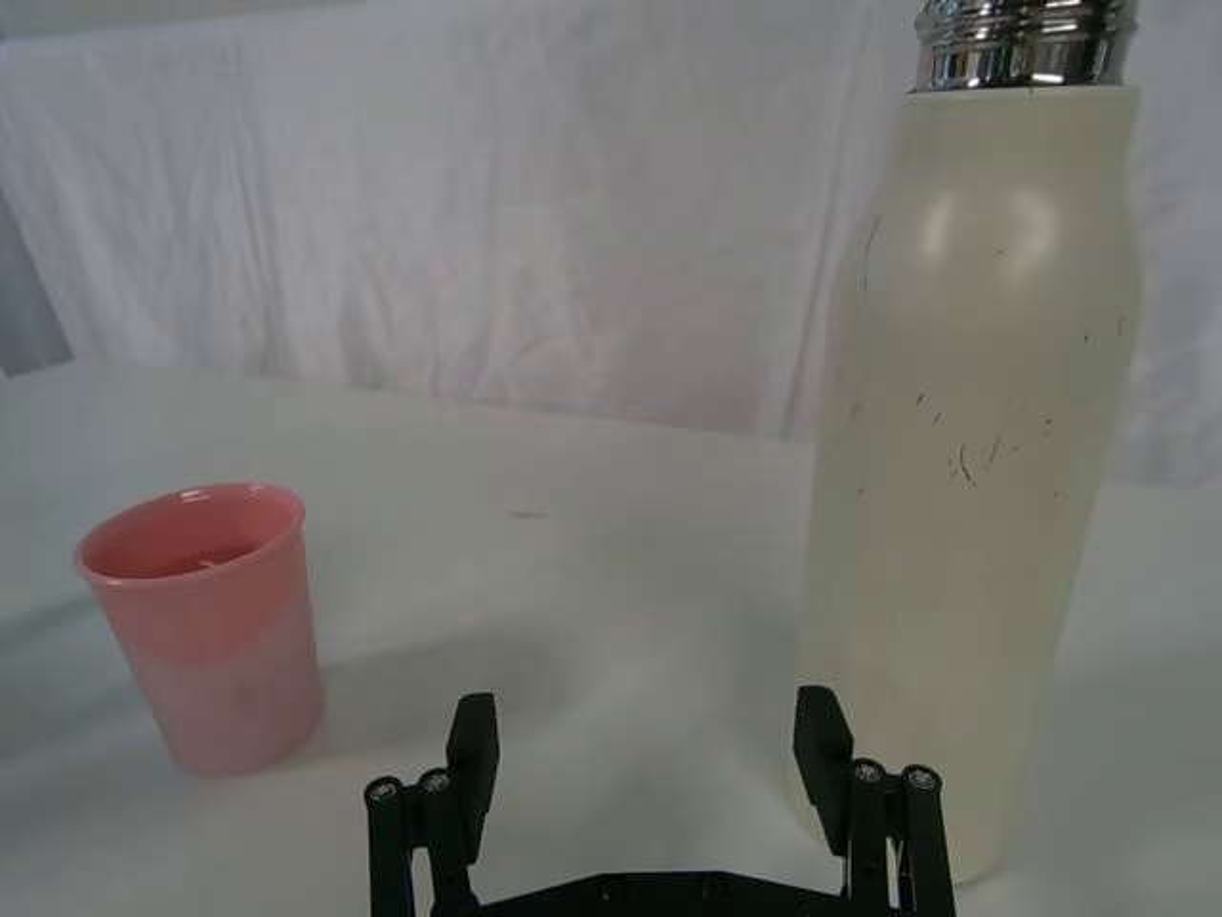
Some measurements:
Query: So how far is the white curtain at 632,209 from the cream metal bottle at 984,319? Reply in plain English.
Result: Straight-line distance, the white curtain at 632,209 to the cream metal bottle at 984,319: 46.2 centimetres.
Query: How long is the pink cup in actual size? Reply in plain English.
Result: Judging from the image, the pink cup is about 10.1 centimetres long.
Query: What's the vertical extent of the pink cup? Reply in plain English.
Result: The pink cup stands 8.4 centimetres high.
